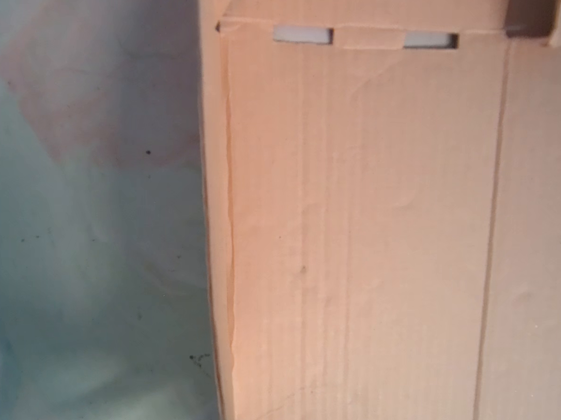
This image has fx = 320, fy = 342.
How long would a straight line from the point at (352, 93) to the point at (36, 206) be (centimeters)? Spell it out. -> Eleven centimetres.
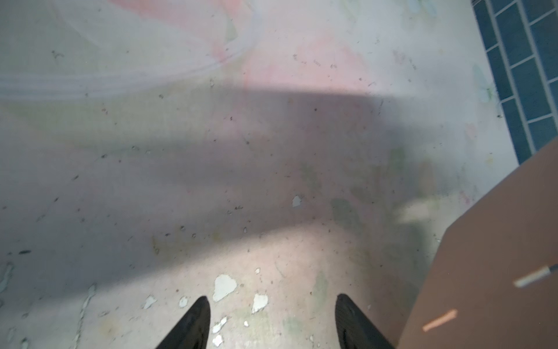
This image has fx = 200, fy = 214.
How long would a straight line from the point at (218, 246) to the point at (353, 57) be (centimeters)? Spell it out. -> Twenty-nine centimetres.
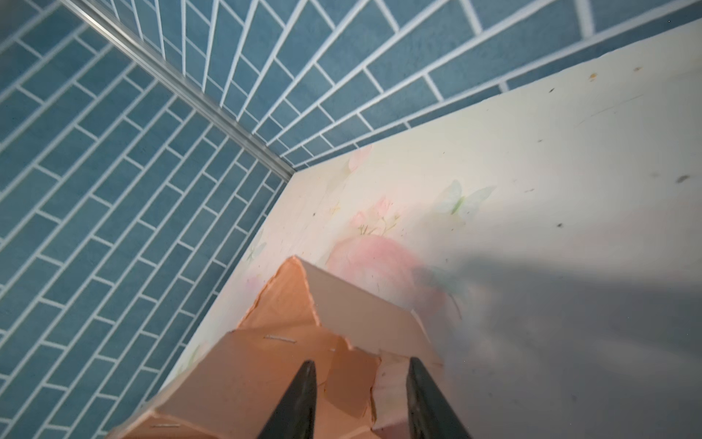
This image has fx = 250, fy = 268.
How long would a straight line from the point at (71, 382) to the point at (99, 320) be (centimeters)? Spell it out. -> Eleven centimetres.
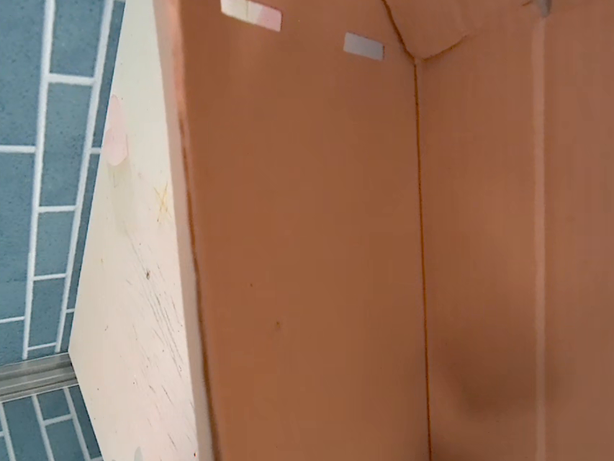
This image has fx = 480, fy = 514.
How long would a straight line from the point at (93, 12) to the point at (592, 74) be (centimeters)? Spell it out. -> Thirty-four centimetres.
